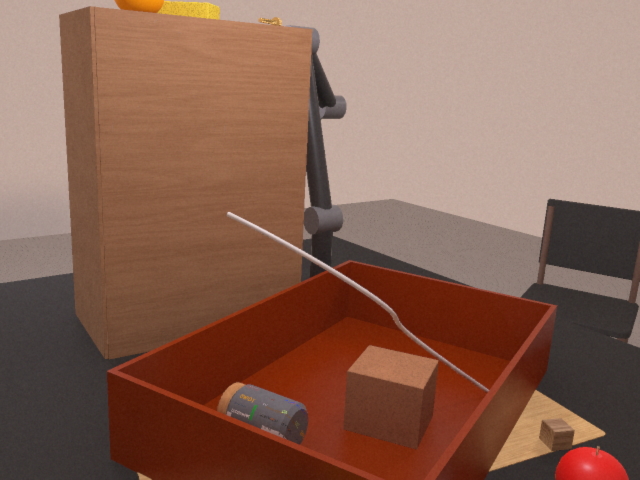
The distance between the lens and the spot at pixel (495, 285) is 419.7 cm.
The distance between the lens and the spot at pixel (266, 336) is 99.8 cm.
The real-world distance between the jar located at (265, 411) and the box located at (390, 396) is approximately 16.5 cm.
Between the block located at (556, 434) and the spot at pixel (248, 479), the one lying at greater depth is the block located at (556, 434).
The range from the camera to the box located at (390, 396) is 80.3 cm.
